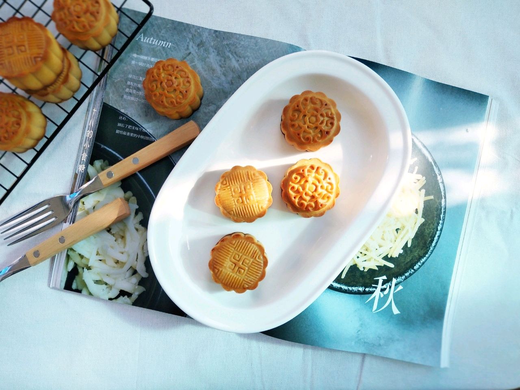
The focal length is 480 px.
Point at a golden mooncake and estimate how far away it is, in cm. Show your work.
Position in the image: (238, 263)
Opposite edges: (236, 291), (240, 233)
Span in the image = √((240 − 236)² + (291 − 233)²) = 58 px
Physical span ≈ 5.3 cm
Distance from the camera = focal length × physical span ÷ span in the image = 480 × 5.3 ÷ 58 = 43.9 cm
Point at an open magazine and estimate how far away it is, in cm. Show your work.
Position in the image: (359, 291)
Opposite edges: (91, 113), (462, 259)
Span in the image = √((462 − 91)² + (259 − 113)²) = 399 px
Physical span ≈ 39.9 cm
Distance from the camera = focal length × physical span ÷ span in the image = 480 × 39.9 ÷ 399 = 48.0 cm
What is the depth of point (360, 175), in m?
0.464
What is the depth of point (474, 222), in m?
0.492
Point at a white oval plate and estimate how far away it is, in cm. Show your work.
Position in the image: (280, 229)
Opposite edges: (181, 308), (376, 75)
Span in the image = √((376 − 181)² + (308 − 75)²) = 304 px
Physical span ≈ 28.4 cm
Distance from the camera = focal length × physical span ÷ span in the image = 480 × 28.4 ÷ 304 = 44.8 cm
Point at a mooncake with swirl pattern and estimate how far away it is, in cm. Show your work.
Position in the image: (310, 187)
Opposite edges: (291, 211), (330, 165)
Span in the image = √((330 − 291)² + (211 − 165)²) = 60 px
Physical span ≈ 5.4 cm
Distance from the camera = focal length × physical span ÷ span in the image = 480 × 5.4 ÷ 60 = 43.2 cm
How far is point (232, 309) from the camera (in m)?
0.443
